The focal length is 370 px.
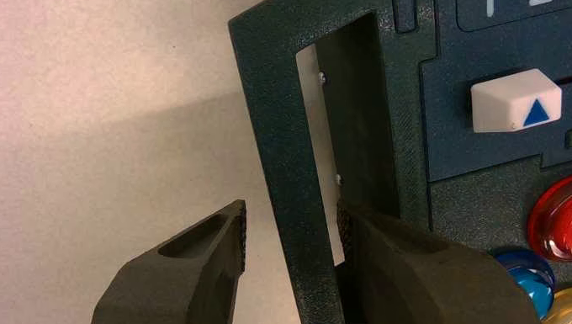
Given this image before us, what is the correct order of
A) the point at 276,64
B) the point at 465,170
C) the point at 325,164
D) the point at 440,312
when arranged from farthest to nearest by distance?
1. the point at 325,164
2. the point at 465,170
3. the point at 276,64
4. the point at 440,312

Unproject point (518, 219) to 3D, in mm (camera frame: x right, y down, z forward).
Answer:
(81, 20, 130)

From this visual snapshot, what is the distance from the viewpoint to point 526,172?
0.407ft

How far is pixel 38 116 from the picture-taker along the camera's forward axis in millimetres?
173

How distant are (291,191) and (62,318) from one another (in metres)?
0.19

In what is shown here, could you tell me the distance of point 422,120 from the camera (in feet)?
0.36

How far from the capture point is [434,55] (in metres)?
0.10

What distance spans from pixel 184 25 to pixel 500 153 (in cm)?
14.3

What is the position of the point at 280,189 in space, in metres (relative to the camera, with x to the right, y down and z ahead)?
(-0.002, 0.008, 0.110)

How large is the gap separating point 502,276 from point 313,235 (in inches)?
2.10

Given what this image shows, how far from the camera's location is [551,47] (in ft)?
0.36

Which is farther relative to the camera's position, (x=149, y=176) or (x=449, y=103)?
(x=149, y=176)

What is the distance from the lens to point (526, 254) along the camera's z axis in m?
0.13

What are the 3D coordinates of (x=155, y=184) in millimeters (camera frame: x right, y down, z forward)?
(-72, 12, 197)

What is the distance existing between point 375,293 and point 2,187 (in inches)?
7.46

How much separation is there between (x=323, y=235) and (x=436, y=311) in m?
0.05

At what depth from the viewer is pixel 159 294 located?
7.2cm

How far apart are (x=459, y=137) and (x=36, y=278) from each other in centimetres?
23.0

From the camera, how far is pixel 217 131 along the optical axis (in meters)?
0.19

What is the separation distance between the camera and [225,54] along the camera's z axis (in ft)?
0.59

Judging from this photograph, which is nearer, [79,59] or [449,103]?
[449,103]

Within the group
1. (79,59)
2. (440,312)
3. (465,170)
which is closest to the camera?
(440,312)
